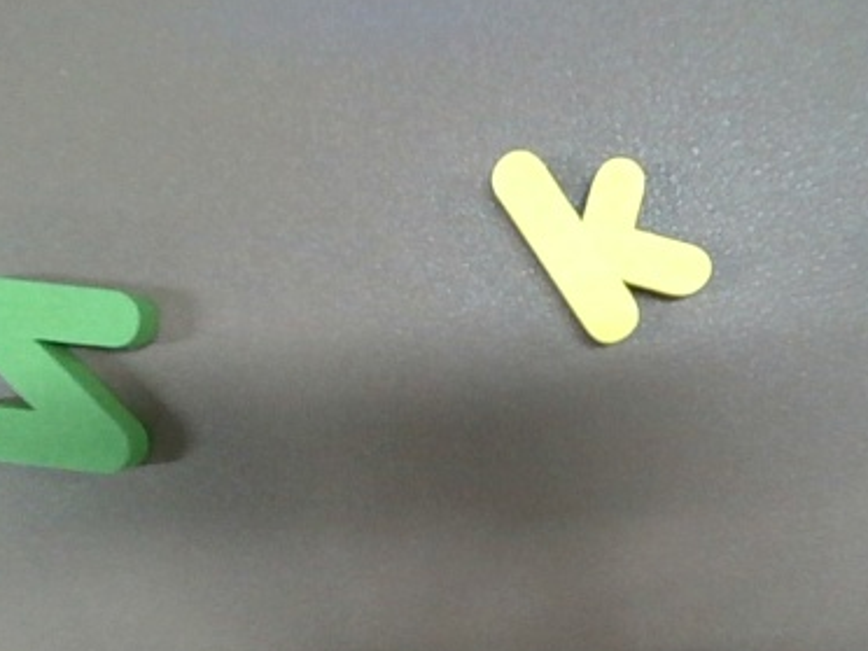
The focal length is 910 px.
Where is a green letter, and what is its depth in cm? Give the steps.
Position in the image: (68, 425)
Opposite edges: (35, 466), (53, 285)
Size in the image = √((53 - 35)² + (466 - 285)²) = 182 px
True size ≈ 2.9 cm
Distance from the camera = focal length · true size / size in the image = 910 · 2.9 / 182 = 14.5 cm
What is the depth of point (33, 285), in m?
0.140
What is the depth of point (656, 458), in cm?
14.9
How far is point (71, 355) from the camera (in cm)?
14.6
